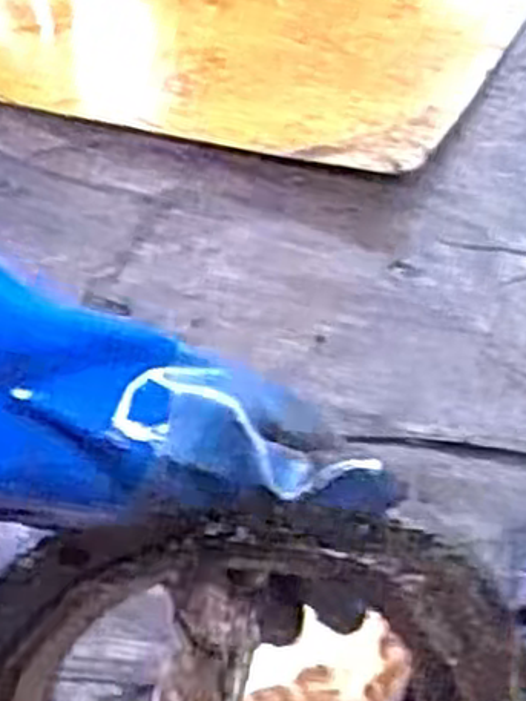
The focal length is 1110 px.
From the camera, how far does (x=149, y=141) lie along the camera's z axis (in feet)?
3.018

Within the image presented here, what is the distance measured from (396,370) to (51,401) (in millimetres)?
422

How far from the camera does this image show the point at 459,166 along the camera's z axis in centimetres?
89.9

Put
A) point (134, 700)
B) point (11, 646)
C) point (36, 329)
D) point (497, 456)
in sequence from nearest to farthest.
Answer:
1. point (36, 329)
2. point (11, 646)
3. point (134, 700)
4. point (497, 456)

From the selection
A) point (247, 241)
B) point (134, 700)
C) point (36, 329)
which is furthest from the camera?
point (247, 241)

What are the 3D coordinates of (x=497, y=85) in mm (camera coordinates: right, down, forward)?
(213, -241, 985)

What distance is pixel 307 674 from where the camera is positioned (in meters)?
0.546

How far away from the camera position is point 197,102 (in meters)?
0.953

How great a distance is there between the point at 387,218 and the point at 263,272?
0.367ft

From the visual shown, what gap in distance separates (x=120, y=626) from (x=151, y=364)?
0.278 metres

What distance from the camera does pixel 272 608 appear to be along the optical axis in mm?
464

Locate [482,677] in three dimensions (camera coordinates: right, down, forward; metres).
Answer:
(0.090, 0.133, 0.449)

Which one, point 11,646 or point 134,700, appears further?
point 134,700

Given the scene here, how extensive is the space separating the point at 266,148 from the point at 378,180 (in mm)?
97

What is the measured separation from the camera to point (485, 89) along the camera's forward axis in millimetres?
978

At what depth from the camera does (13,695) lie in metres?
0.447

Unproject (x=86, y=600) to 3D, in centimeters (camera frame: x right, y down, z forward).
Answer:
(-6.6, 9.5, 42.9)

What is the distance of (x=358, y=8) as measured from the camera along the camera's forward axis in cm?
107.0

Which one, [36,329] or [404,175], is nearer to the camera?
[36,329]

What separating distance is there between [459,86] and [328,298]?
0.881 ft

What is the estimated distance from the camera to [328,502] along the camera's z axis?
389 millimetres

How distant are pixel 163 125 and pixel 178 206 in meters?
0.099
